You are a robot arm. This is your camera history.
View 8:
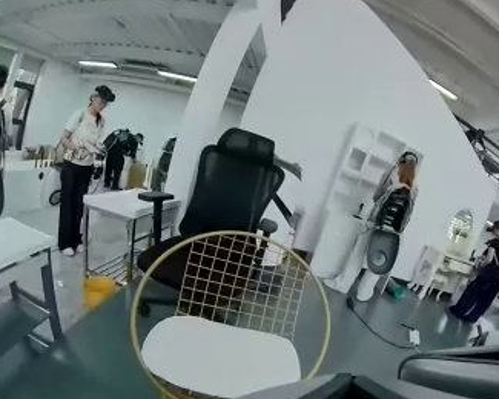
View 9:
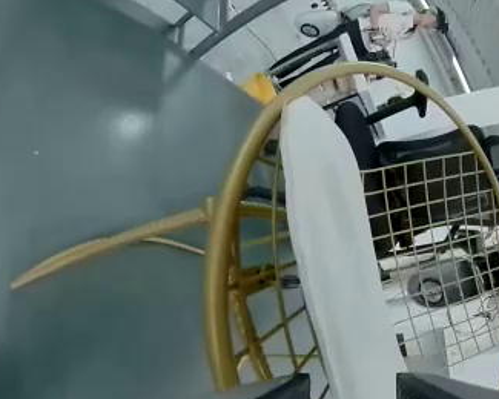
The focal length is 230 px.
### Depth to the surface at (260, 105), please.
~1.2 m

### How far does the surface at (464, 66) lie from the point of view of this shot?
~3.4 m

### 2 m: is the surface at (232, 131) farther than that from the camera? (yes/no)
No

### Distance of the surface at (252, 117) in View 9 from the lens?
~1.1 m

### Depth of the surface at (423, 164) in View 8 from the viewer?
~2.6 m

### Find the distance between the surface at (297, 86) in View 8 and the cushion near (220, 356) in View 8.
~3.1 m

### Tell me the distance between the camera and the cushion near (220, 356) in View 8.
~0.5 m

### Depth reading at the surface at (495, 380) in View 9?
~1.0 m

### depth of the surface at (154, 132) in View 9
~0.7 m

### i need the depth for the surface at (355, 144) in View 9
~0.7 m

